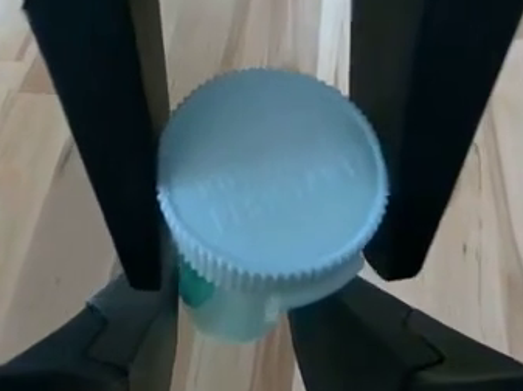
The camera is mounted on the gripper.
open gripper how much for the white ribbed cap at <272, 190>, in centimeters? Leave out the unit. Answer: 2.8
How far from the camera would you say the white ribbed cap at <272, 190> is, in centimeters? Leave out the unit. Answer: 6.1
